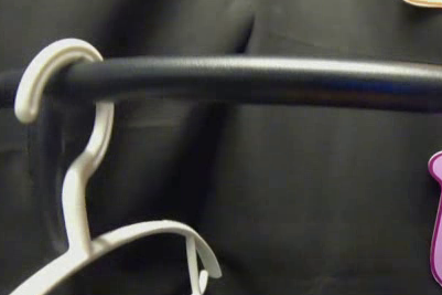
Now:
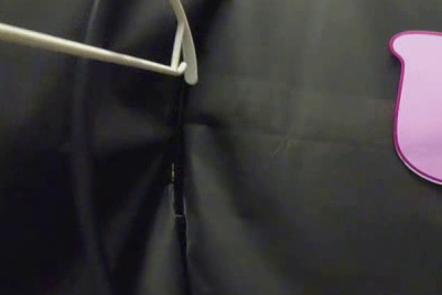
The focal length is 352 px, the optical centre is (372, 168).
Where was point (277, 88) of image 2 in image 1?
[302, 222]
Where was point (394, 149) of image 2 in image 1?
[429, 273]
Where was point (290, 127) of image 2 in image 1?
[321, 264]
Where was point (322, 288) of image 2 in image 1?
out of view
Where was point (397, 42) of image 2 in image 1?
[437, 164]
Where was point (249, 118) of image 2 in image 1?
[274, 257]
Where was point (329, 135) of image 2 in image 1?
[363, 269]
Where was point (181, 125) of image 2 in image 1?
hidden
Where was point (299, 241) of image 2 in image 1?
out of view
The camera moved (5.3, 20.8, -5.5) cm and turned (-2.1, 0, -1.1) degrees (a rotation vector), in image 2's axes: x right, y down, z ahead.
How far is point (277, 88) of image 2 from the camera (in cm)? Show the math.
Same point in image 1: (302, 222)
Lens distortion: too large to triangulate
Estimated depth ≈ 53.2 cm
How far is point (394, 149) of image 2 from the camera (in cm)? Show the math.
Same point in image 1: (429, 273)
Lens distortion: too large to triangulate
Estimated depth ≈ 57.7 cm
